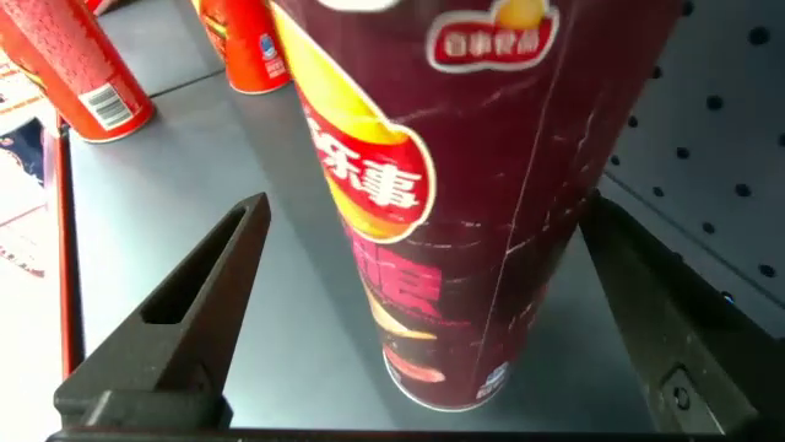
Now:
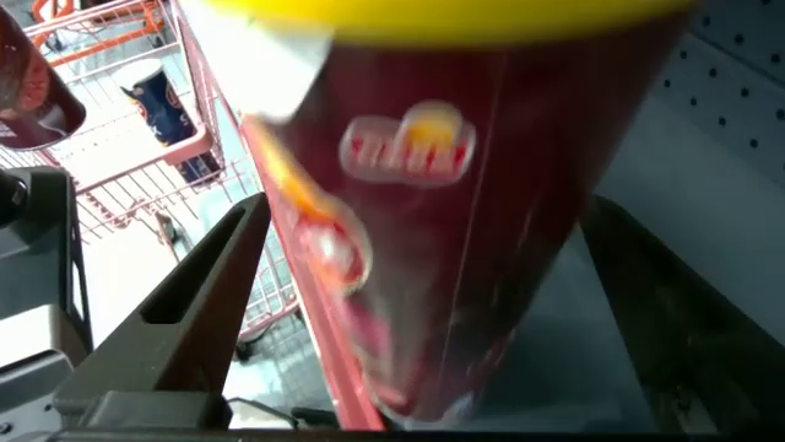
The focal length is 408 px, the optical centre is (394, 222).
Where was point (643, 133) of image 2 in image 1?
hidden
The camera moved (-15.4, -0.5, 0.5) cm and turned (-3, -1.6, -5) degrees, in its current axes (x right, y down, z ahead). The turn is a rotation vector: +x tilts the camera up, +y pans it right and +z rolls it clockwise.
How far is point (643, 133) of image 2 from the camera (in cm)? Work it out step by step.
Match in image 1: hidden, so can't triangulate
Depth ≈ 30.8 cm
